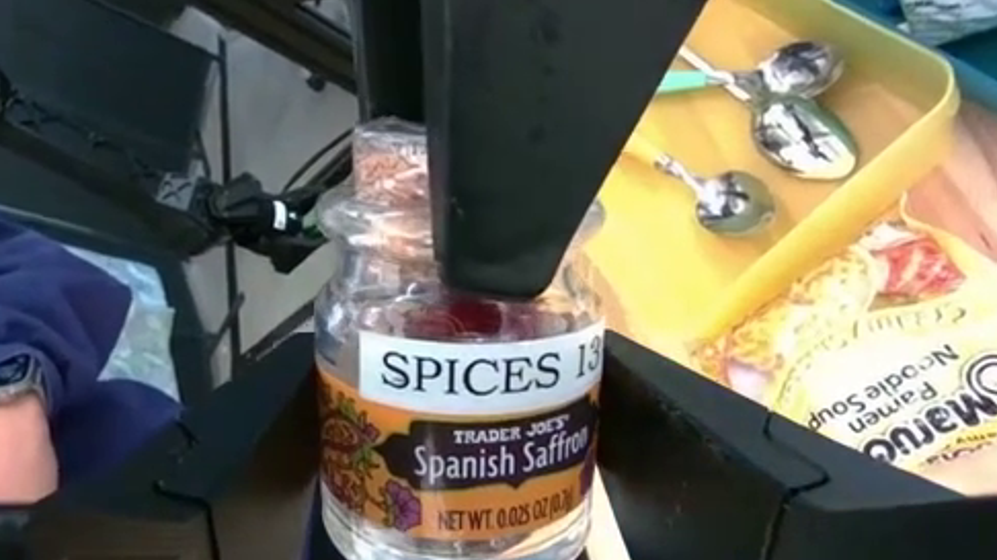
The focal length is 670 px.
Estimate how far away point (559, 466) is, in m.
0.084
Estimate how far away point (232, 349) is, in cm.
255.2
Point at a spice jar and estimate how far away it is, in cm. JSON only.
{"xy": [456, 372], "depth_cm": 7.8}
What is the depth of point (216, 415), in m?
0.076
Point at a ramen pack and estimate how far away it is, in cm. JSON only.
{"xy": [899, 353], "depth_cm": 30.1}
